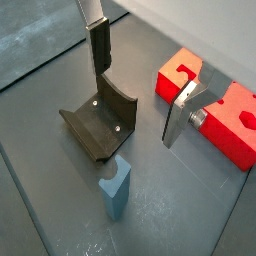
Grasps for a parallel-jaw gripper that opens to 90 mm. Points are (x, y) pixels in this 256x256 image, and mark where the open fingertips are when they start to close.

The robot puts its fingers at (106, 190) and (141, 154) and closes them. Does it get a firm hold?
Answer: No

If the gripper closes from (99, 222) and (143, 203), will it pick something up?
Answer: No

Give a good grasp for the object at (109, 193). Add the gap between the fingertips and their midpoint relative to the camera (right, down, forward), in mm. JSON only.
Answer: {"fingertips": [[106, 177], [129, 200]], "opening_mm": 40, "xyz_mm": [-10, 63, 217]}

